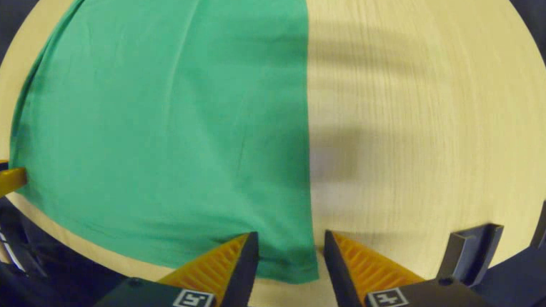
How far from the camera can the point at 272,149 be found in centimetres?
13.9

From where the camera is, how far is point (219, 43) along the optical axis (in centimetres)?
14.4

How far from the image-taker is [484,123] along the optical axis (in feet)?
0.422

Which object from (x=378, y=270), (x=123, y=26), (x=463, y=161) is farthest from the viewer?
(x=123, y=26)

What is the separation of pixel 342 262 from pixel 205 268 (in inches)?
2.69

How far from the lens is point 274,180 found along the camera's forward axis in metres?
0.138

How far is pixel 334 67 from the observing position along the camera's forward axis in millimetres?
140

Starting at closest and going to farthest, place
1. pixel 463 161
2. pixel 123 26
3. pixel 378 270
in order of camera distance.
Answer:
pixel 378 270 → pixel 463 161 → pixel 123 26

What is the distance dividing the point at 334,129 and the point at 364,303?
11.1cm

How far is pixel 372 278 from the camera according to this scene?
8.4 cm

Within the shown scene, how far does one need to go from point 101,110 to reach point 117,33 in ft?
0.289

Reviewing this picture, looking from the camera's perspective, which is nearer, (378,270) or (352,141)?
(378,270)

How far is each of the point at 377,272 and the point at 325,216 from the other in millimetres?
56

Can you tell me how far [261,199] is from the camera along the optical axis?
0.138 m

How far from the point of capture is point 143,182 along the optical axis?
0.141m

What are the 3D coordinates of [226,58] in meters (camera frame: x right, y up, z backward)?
(-0.033, 0.073, -0.143)

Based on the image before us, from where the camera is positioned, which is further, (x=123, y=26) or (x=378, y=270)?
(x=123, y=26)

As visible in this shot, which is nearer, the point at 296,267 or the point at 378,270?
the point at 378,270

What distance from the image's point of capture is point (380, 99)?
0.450 feet

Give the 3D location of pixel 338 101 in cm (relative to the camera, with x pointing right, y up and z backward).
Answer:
(4.2, 3.7, -13.9)

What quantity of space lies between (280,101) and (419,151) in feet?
0.333

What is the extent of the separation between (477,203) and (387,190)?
95 millimetres

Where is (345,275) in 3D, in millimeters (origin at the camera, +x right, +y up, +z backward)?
(32, -66, -90)
